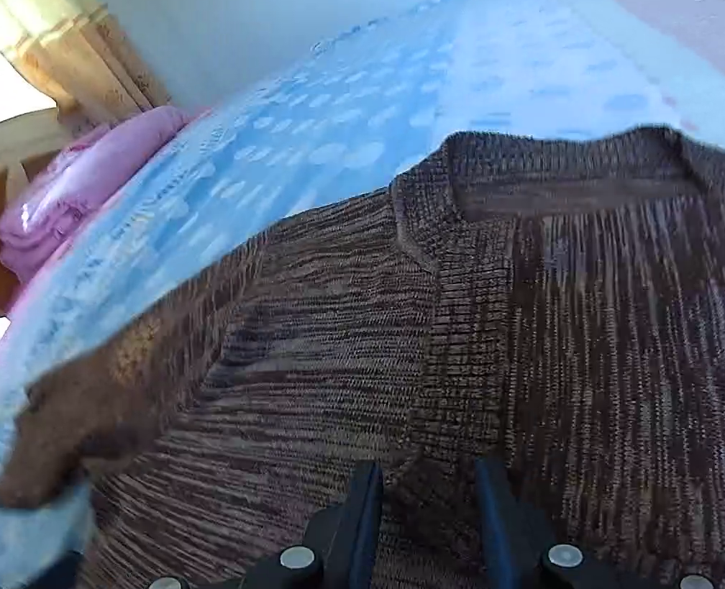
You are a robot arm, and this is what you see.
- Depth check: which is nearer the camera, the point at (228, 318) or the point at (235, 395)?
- The point at (235, 395)
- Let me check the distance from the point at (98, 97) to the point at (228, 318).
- 167.8 cm
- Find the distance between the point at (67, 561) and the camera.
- 17.1 cm
